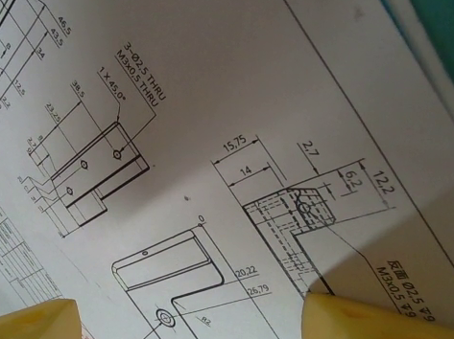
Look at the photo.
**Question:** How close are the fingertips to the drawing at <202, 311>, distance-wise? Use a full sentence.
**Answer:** Right now, the drawing at <202, 311> is 21 millimeters from the gripper tips.

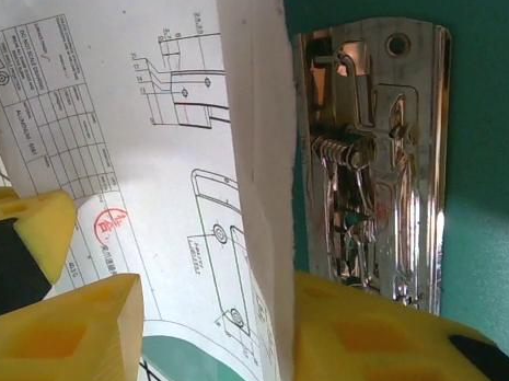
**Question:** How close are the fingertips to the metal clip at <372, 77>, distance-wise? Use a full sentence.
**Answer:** Right now, the metal clip is 64 millimeters from the gripper tips.

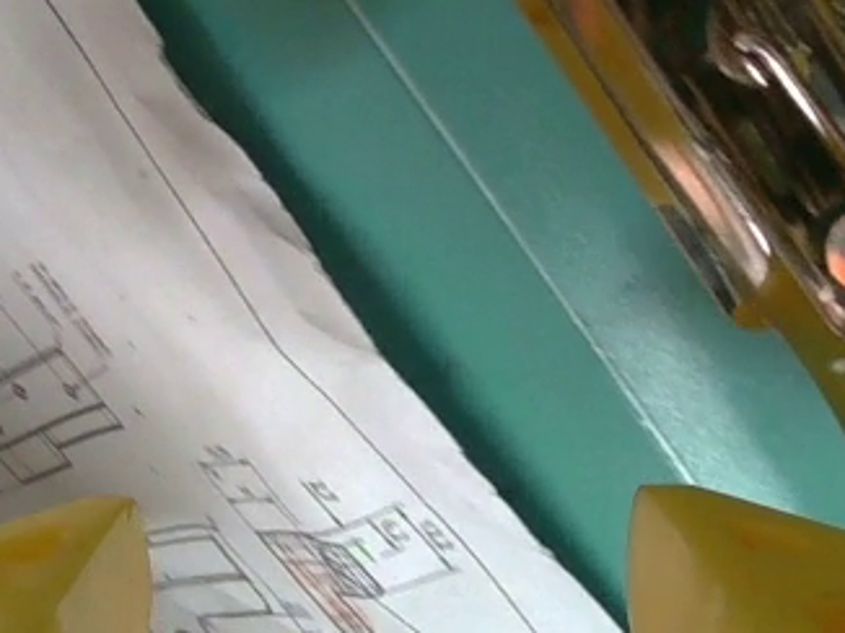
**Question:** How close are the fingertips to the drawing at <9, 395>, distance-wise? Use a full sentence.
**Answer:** Right now, the drawing at <9, 395> is 113 millimeters from the gripper tips.

